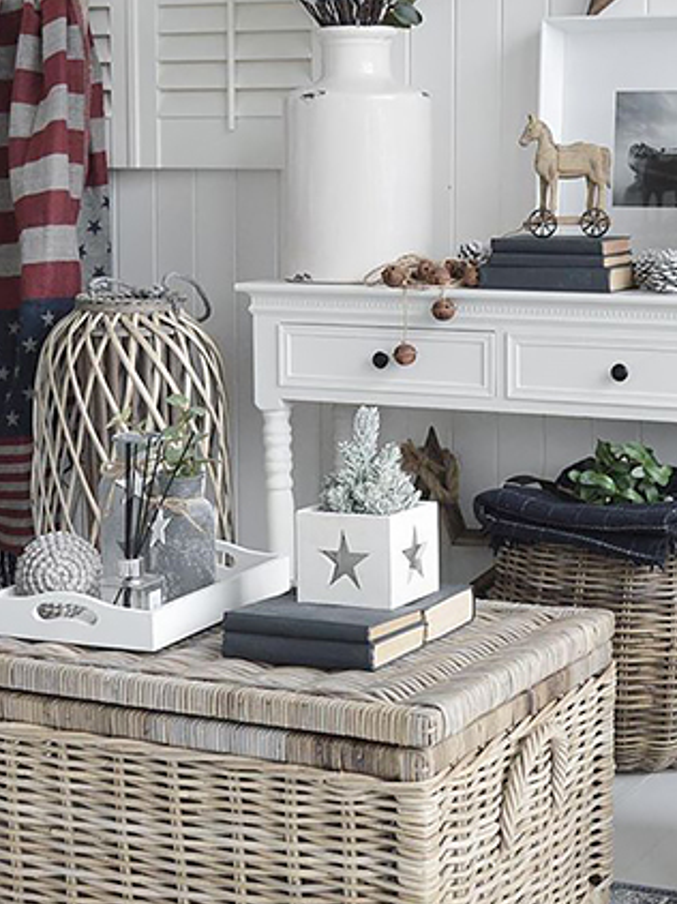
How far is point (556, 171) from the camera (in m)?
3.455
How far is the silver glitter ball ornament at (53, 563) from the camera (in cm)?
247.1
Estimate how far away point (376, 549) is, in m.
2.355
